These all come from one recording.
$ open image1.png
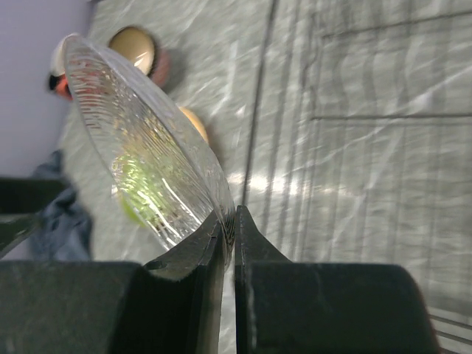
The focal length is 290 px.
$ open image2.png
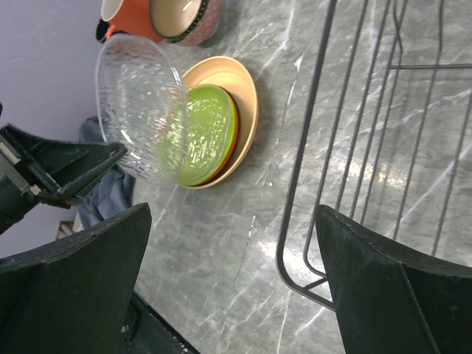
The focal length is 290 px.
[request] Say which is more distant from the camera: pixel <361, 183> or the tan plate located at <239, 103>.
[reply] The tan plate located at <239, 103>
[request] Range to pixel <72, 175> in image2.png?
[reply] Roughly 31.8 cm
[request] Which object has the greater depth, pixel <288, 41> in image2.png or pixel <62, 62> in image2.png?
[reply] Pixel <62, 62> in image2.png
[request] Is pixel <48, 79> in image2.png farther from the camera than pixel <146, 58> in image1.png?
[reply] Yep
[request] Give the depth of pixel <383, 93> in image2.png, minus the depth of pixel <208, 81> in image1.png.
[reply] -18.3 cm
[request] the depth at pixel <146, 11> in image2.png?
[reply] Roughly 51.9 cm
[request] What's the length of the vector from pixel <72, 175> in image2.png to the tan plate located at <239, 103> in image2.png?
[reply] Roughly 22.6 cm
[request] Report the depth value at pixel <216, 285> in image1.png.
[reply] Roughly 8.8 cm
